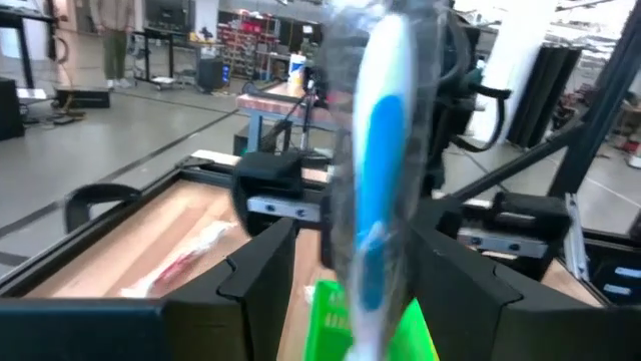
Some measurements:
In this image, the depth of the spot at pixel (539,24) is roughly 428.9 centimeters.
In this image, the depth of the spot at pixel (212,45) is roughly 466.7 centimeters.
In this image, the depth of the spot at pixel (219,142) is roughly 357.4 centimeters.
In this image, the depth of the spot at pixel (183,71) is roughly 493.1 centimeters.
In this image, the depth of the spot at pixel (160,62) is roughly 487.8 centimeters.
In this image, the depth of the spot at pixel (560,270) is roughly 55.2 centimeters.
